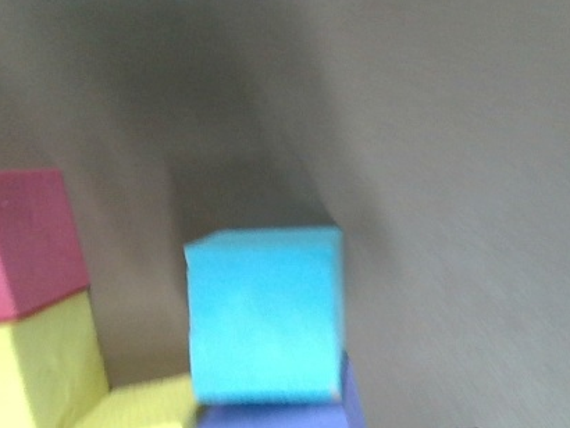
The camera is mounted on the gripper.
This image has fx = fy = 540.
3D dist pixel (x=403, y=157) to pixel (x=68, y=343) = 176 millimetres
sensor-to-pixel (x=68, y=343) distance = 251 millimetres
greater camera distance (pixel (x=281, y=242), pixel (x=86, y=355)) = pixel (x=86, y=355)
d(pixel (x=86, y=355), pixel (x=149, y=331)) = 30 millimetres
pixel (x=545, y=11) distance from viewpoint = 234 millimetres
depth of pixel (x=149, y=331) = 275 millimetres
